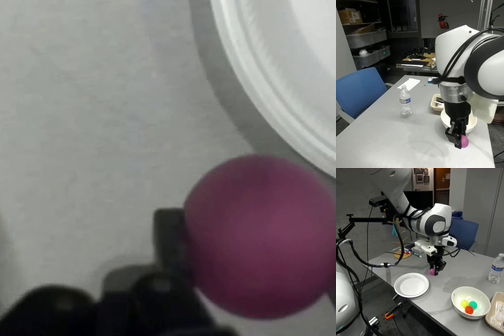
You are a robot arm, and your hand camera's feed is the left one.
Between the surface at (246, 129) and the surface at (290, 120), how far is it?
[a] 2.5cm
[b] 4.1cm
[a] 2.5cm
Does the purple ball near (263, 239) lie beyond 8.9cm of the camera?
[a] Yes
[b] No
[a] Yes
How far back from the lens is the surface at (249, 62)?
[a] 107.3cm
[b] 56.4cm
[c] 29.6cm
[c] 29.6cm
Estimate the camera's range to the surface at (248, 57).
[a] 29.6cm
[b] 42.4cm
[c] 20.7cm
[a] 29.6cm
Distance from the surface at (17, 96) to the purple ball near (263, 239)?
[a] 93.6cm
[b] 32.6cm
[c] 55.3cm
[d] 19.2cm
[d] 19.2cm
